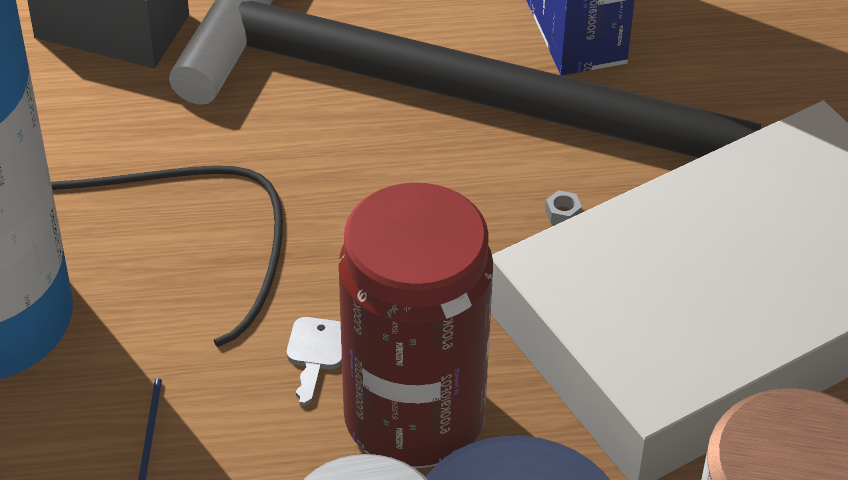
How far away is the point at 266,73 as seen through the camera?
108.0 centimetres

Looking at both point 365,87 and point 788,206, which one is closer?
point 788,206

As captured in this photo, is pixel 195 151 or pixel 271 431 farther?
pixel 195 151

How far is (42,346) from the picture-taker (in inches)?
37.16

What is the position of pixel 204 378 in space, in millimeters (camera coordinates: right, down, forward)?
(-104, 65, 942)

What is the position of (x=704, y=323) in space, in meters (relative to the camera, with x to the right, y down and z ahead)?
(0.129, 0.038, 0.916)

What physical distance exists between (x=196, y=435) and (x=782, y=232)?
0.29 meters

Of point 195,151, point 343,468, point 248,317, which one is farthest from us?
point 195,151

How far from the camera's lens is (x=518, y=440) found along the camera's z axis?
895 millimetres

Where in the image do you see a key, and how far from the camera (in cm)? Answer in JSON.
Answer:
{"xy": [314, 351], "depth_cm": 94.9}

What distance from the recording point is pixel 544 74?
3.430ft

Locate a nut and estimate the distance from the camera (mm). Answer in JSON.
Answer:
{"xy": [562, 202], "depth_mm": 1015}

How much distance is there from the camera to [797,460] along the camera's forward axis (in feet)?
2.56

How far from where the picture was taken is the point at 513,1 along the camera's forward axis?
1.12 m

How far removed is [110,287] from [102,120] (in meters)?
0.12

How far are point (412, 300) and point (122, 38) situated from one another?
1.076 ft

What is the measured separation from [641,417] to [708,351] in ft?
0.16

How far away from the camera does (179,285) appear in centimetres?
98.0

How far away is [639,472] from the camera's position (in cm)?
89.1
